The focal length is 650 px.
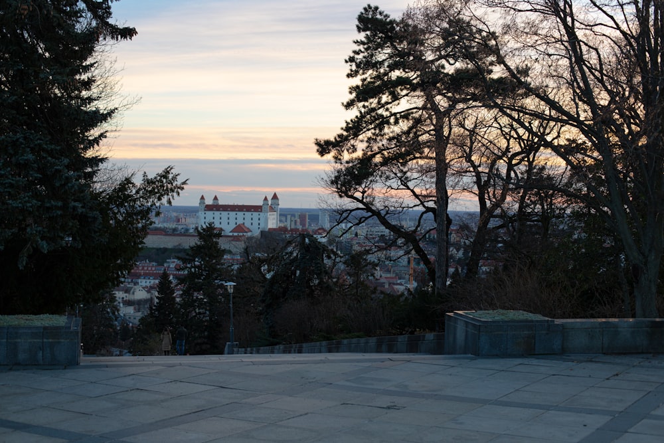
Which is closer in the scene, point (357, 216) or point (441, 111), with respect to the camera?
point (441, 111)

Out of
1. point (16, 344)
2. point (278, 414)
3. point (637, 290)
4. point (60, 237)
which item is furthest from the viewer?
point (60, 237)

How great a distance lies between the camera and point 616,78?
36.6ft

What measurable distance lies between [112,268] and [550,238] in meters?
13.0

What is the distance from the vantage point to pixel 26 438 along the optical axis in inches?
225

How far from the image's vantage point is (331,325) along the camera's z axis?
2105 cm

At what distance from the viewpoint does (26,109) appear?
17141 millimetres

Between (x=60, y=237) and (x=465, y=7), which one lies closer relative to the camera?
(x=465, y=7)

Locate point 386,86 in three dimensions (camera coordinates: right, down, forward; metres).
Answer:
(1.89, -4.66, 22.56)

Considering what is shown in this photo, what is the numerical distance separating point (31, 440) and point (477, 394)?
454 cm

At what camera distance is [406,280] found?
44125 mm

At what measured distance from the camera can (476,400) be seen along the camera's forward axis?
277 inches

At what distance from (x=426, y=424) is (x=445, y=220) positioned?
1762 centimetres

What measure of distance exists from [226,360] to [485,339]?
381 cm

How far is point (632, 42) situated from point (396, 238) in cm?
1403

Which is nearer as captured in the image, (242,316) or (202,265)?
(242,316)

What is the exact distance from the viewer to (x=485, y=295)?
16.4m

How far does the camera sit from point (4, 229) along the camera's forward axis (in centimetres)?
1539

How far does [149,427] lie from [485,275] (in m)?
14.0

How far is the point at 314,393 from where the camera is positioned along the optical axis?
7.42 m

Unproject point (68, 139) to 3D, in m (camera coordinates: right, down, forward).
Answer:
(-6.96, -2.18, 17.25)

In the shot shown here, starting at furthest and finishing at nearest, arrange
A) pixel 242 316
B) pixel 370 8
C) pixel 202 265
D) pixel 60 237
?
pixel 202 265, pixel 242 316, pixel 370 8, pixel 60 237

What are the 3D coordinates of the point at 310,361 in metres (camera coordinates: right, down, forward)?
(-0.31, 2.02, 9.40)
